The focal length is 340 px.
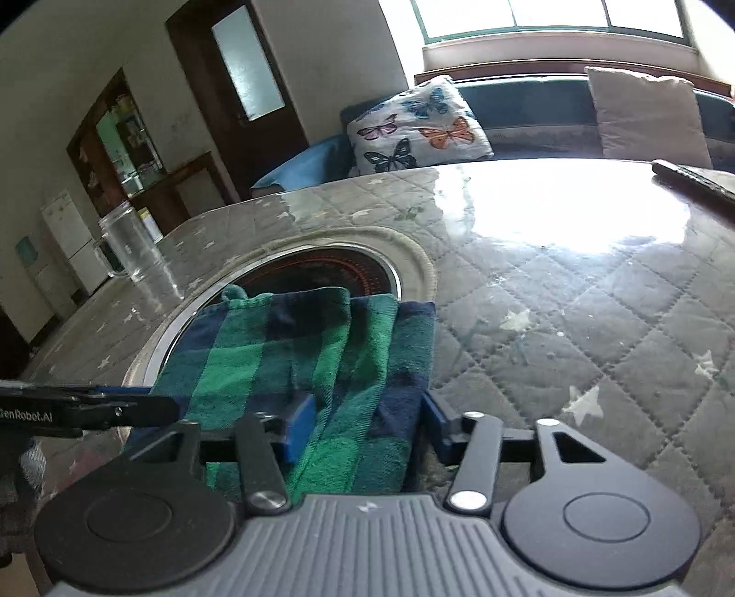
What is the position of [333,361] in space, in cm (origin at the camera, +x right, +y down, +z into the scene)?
(-1.8, 2.3, 18.9)

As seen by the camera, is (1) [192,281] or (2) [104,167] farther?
(2) [104,167]

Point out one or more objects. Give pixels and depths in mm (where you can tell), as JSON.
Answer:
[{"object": "round black cooktop", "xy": [322, 271], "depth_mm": 335}, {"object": "table", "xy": [574, 322], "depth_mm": 184}, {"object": "glass mug", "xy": [133, 248]}, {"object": "black remote", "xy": [694, 179]}]

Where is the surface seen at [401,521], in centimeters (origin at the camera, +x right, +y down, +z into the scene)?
(0.6, 3.4, 5.0)

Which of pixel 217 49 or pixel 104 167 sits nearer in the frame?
pixel 217 49

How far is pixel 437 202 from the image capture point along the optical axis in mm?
371

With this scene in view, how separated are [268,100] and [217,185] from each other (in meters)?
0.87

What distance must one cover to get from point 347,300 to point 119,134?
4.24 metres

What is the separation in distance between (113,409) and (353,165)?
5.722 feet

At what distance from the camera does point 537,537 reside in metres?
0.04

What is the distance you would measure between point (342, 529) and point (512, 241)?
0.28m

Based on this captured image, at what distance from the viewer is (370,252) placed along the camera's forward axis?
13.06 inches

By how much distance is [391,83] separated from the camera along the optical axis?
5.379ft

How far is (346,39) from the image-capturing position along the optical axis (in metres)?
1.51

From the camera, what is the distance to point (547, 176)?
0.35 metres

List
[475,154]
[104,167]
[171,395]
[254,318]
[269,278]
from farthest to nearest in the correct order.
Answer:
[104,167]
[475,154]
[269,278]
[254,318]
[171,395]

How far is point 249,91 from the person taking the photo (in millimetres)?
2266

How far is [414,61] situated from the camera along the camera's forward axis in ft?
5.59
